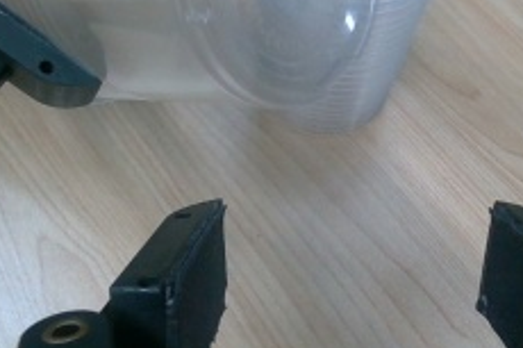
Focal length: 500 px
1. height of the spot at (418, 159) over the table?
approximately 0.0 cm
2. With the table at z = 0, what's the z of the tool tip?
approximately 11.4 cm
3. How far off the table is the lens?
approximately 22.0 cm
